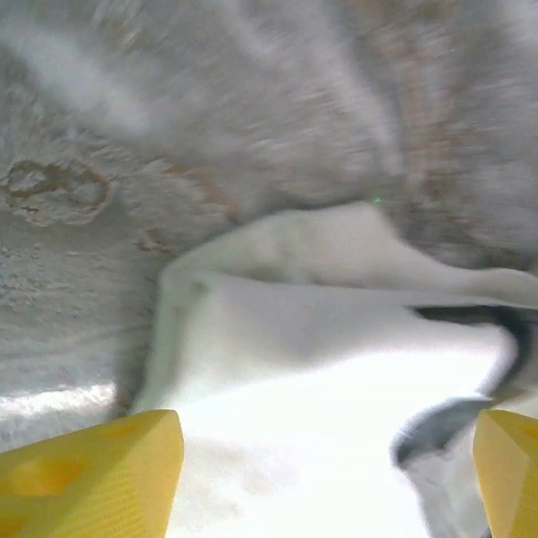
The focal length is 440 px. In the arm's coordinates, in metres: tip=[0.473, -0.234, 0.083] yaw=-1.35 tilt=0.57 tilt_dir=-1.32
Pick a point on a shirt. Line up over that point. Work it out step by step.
Shirt: at (326, 370)
Spot straight below the gripper: (247, 341)
Error right in the image ~ 0.021 m
Error up in the image ~ -0.013 m
Image right, in the arm's axes = (cos(yaw), sin(yaw)) = (cos(-1.35), sin(-1.35)) = (0.219, -0.976)
Image up, in the arm's axes = (-sin(yaw), cos(yaw)) = (0.976, 0.219)
Move = error right * image right + error up * image up = 0.021 * (0.219, -0.976) + (-0.013) * (0.976, 0.219) = (-0.008, -0.023) m
Goal = tip + move = (0.473, -0.234) + (-0.008, -0.023) = (0.465, -0.257) m
Distance to move = sqrt((-0.008)**2 + (-0.023)**2) = 0.024 m
Lined up before moving (within 0.02 m)? 0.024 >= 0.02, so no
